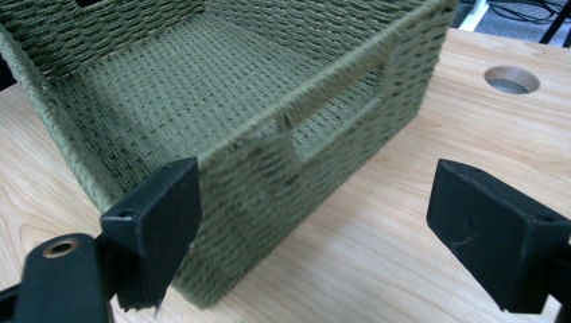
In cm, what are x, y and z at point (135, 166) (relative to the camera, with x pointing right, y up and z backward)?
(-13.9, -0.5, -27.1)

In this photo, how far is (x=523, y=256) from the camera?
2.47 inches

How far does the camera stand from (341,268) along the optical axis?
199 mm

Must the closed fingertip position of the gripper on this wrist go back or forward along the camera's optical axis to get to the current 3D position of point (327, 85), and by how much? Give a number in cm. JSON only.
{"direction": "forward", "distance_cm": 3.5}

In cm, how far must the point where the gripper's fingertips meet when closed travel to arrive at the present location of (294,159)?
5.1

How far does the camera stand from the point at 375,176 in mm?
243

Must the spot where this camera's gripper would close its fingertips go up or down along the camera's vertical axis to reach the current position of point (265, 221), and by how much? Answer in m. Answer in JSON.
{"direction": "down", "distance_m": 0.030}

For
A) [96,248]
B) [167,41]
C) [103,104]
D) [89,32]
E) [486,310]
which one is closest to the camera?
[96,248]

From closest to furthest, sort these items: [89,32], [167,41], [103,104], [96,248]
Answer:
[96,248] < [103,104] < [89,32] < [167,41]

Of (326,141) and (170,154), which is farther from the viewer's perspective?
(170,154)

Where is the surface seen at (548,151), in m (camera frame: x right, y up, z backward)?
(0.218, 0.008, -0.241)

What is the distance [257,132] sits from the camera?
5.21 inches

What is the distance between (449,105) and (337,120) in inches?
4.37

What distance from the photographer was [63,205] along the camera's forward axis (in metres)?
0.258

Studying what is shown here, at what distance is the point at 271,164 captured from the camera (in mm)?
151

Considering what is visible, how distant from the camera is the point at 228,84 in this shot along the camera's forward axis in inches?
13.42

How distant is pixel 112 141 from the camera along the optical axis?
293 mm

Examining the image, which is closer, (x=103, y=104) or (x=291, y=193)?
(x=291, y=193)

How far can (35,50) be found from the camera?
1.106 feet

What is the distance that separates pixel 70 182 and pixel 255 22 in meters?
0.293

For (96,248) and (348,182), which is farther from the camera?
(348,182)

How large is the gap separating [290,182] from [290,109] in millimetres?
51

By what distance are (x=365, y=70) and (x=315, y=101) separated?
0.041m

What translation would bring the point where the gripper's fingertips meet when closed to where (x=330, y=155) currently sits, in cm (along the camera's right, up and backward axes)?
(2.1, 1.0, -8.0)

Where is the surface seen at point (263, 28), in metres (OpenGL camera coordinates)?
(-0.029, 0.178, -0.392)

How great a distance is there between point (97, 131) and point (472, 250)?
341mm

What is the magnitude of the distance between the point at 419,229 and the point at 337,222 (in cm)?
5.9
